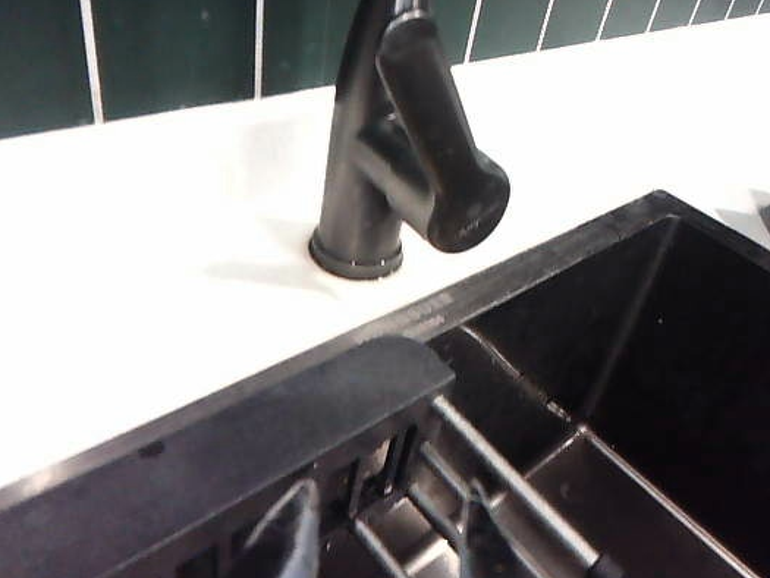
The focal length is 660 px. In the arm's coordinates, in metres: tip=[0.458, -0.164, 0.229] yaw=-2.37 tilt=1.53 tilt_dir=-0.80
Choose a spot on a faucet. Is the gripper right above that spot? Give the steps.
Faucet: at (405, 160)
Going straight down, the gripper lands: below the image
Error right in the image ≈ -0.010 m
Error up in the image ≈ 0.183 m
Image right, in the arm's axes = (cos(yaw), sin(yaw)) = (cos(-2.37), sin(-2.37)) = (-0.717, -0.697)
Image up, in the arm's axes = (-sin(yaw), cos(yaw)) = (0.697, -0.717)
Move = error right · image right + error up · image up = -0.010 · (-0.717, -0.697) + 0.183 · (0.697, -0.717) = (0.135, -0.124) m
Goal = tip + move = (0.458, -0.164) + (0.135, -0.124) = (0.593, -0.288) m
Distance to move = √(0.135² + (-0.124)²) = 0.183 m
Lined up (within 0.02 m)? 0.183 ≥ 0.02, so no
